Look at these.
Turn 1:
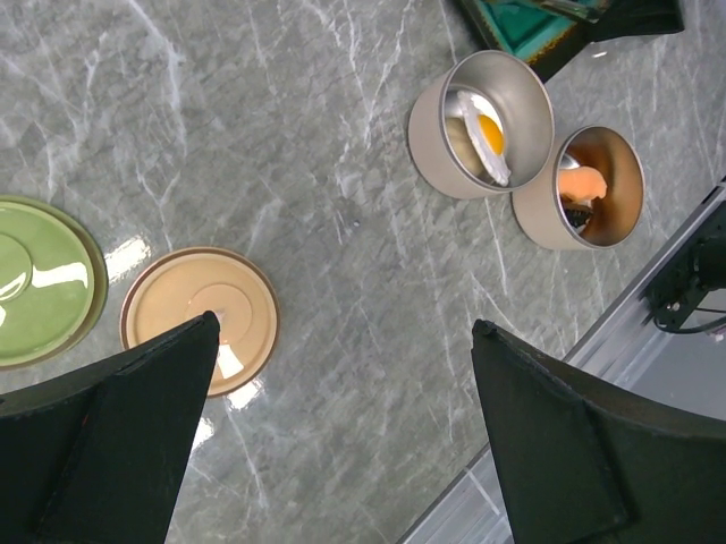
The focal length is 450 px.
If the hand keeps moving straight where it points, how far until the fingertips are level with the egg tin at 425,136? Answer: roughly 24.4 cm
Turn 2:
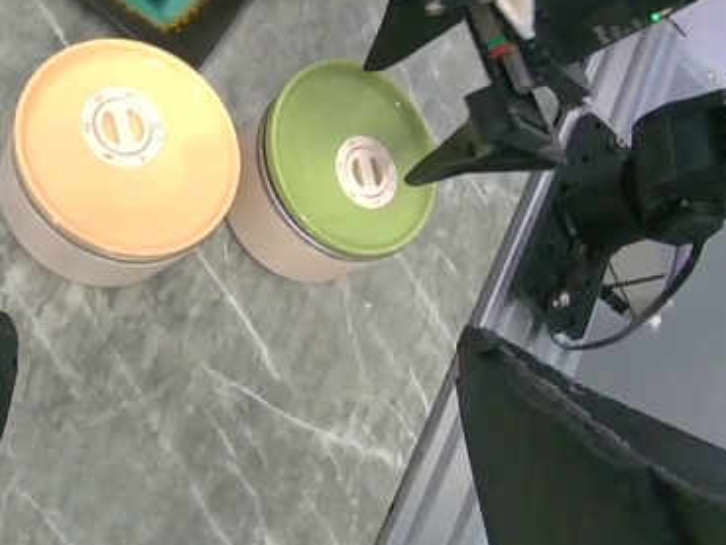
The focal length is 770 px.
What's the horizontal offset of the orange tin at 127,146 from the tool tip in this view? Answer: left by 6.5 cm
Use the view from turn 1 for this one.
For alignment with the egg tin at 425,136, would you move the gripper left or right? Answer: right
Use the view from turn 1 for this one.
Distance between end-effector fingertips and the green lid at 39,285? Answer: roughly 25.0 cm
